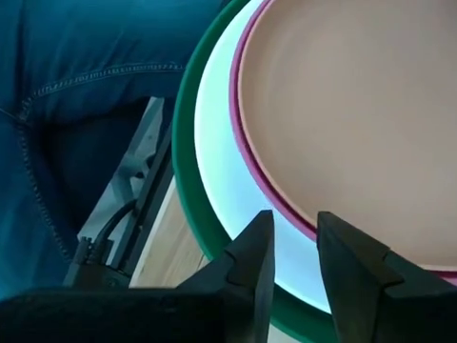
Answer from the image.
Q1. In a selfie-style mirrored version of this photo, is the terracotta plate @ column 403, row 113 on the right side?
A1. No.

Q2. If x were measured rightward from the left edge, which of the terracotta plate @ column 403, row 113 and the image centre would have the higher x, the object or the centre?
A2. The object.

